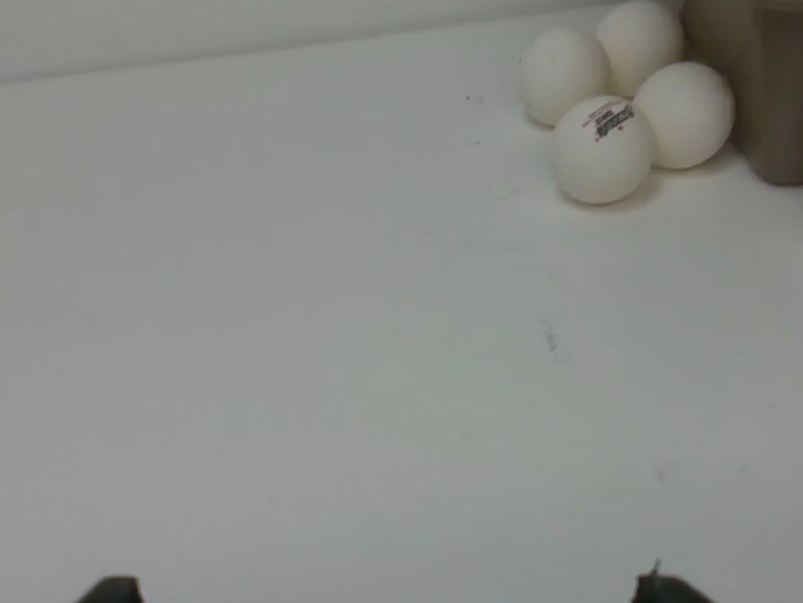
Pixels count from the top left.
Exceeds 0.6 inches in width: the ball at pixel <603, 137>? Reply YES or NO.
Answer: YES
